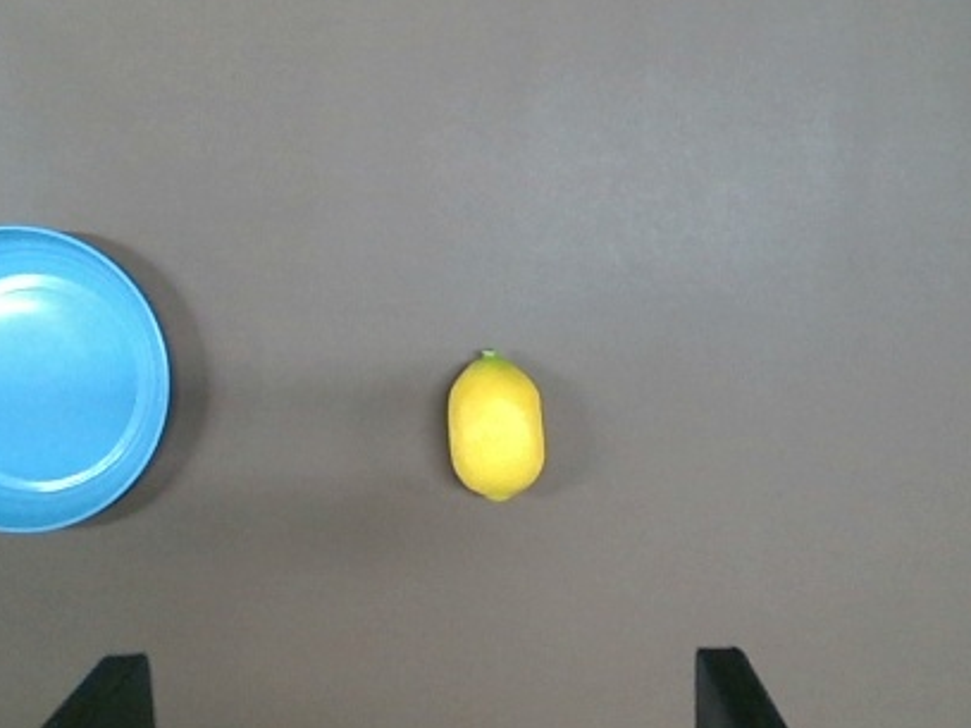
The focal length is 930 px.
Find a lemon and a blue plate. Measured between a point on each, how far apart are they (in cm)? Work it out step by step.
Lemon: pixel (499, 426), depth ≈ 54.3 cm
Blue plate: pixel (17, 375), depth ≈ 60.5 cm
Gap across the image ≈ 31.7 cm
Depth gap = 60.5 - 54.3 = 6.2 cm
Straight-line distance = √(gap across the image² + depth gap²) = √(31.7² + 6.2²) = 32.3 cm
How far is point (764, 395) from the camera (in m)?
0.602
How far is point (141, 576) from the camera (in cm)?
62.0
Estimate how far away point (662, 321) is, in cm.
60.1
